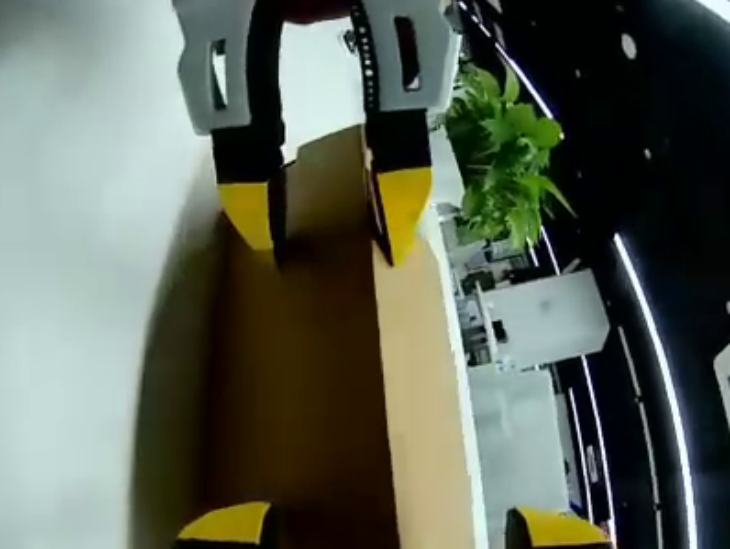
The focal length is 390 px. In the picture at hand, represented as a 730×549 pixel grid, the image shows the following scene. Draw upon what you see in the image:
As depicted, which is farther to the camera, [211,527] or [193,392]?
[193,392]

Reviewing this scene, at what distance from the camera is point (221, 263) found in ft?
0.709

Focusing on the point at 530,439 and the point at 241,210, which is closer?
the point at 241,210

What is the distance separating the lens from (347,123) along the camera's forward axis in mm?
572

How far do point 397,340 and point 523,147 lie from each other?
627 mm

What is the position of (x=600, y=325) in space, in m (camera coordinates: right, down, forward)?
(3.031, 0.562, 4.276)

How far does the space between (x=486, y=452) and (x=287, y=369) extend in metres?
1.082

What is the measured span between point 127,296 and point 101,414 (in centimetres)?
5.3

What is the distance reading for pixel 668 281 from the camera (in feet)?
9.711

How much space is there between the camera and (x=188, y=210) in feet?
0.657

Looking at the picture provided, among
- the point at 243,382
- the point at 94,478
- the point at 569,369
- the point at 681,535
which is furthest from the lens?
the point at 569,369

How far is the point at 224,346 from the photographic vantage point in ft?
0.585

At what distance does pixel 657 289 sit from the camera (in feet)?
10.350

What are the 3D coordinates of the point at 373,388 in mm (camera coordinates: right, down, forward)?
(3, 38, 126)

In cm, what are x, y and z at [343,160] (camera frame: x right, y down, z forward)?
(-1.2, -6.3, 20.6)

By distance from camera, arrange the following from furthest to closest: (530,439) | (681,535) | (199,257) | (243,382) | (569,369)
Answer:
1. (569,369)
2. (681,535)
3. (530,439)
4. (199,257)
5. (243,382)

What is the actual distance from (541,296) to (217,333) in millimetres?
4906

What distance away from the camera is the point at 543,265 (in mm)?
4564

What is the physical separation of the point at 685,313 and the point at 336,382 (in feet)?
13.170

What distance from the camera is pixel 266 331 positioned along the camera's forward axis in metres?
0.167

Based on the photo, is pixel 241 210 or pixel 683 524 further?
pixel 683 524

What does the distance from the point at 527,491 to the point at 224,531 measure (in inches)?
45.59

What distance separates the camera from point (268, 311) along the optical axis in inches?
6.82
